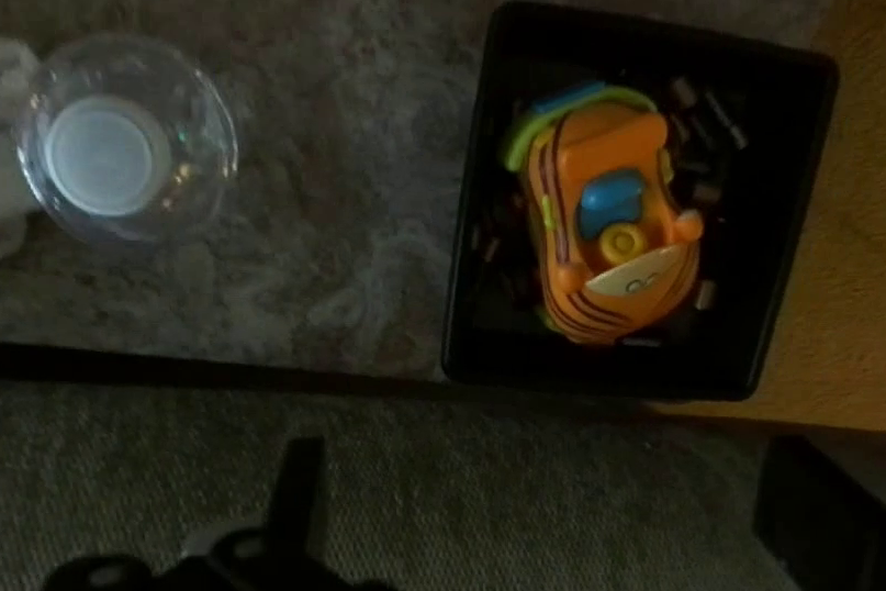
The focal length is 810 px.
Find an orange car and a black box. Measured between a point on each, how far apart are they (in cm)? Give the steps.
Orange car: at (614, 205), depth: about 36.1 cm
Black box: at (619, 379), depth: about 41.6 cm
Gap across the image: about 8.1 cm
Depth gap = 41.6 - 36.1 = 5.5 cm
Distance = sqrt(gap across the image^2 + depth gap^2) = sqrt(8.1^2 + 5.5^2) = 9.8 cm
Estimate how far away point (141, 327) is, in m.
0.403
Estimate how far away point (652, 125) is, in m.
0.337
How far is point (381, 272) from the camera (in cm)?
41.5
